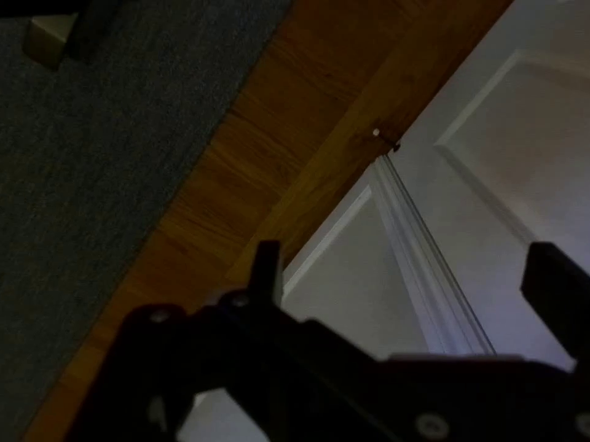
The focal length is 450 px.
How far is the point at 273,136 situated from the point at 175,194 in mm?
322

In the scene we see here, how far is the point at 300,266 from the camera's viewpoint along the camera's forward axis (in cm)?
127.2

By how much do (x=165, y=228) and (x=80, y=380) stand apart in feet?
2.225

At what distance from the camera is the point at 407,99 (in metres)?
1.147

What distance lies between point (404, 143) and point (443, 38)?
0.268m

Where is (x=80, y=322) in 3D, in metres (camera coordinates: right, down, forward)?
(-0.672, 0.321, 1.463)

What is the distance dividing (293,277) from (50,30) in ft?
2.710

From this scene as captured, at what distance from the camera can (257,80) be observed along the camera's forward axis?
3.724ft

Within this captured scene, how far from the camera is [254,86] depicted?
3.744 feet

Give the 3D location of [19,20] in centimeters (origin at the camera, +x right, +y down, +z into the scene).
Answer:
(-63.3, -46.3, 108.3)

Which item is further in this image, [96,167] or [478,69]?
[96,167]

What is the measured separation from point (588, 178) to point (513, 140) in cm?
20.5

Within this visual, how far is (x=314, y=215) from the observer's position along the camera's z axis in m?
1.298

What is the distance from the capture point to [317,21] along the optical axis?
1073 millimetres

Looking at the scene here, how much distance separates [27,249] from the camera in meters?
1.347

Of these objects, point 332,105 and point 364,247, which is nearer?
point 364,247

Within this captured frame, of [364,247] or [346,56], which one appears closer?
[364,247]

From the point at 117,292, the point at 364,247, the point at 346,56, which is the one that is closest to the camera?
the point at 364,247

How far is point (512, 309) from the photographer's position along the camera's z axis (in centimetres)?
51.5

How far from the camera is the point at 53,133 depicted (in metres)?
1.197

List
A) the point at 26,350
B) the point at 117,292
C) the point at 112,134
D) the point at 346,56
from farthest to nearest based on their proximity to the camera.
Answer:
1. the point at 26,350
2. the point at 117,292
3. the point at 112,134
4. the point at 346,56

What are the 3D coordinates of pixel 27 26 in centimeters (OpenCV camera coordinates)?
(-61.7, -45.2, 108.6)

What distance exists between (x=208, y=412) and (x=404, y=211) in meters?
0.921
